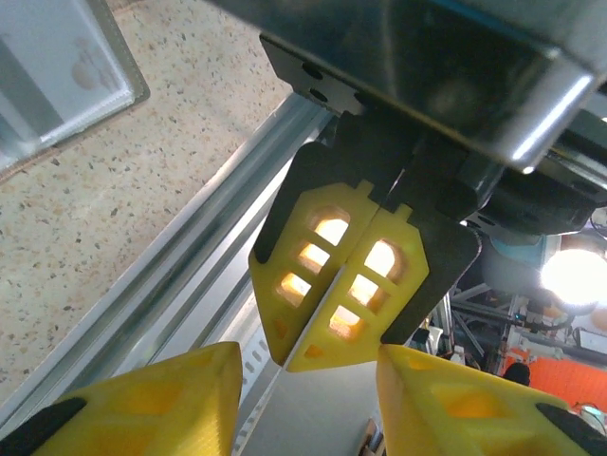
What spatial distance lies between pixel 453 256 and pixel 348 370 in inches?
17.47

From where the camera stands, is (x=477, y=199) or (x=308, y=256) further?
(x=308, y=256)

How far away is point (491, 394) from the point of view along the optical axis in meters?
0.067

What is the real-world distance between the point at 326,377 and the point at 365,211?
39.4 centimetres

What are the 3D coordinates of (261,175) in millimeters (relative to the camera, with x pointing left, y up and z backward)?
(34, 42, -297)

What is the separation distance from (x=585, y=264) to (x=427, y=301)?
1.142m

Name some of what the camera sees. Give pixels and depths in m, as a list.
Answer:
- grey card holder [57, 77]: 0.161 m

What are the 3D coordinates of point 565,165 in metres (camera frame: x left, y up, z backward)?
(-0.064, 0.015, -0.090)

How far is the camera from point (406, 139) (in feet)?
0.298

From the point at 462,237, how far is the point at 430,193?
0.043 feet

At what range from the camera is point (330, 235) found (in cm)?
10.2

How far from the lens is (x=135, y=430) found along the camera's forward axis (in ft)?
0.191

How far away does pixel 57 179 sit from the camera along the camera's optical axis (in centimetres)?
17.5

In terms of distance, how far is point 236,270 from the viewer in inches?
11.18

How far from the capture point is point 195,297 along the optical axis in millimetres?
256

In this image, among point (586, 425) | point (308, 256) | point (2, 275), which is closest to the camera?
point (586, 425)

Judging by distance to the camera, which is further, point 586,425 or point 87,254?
point 87,254

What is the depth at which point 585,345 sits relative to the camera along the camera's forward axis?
2.738 metres
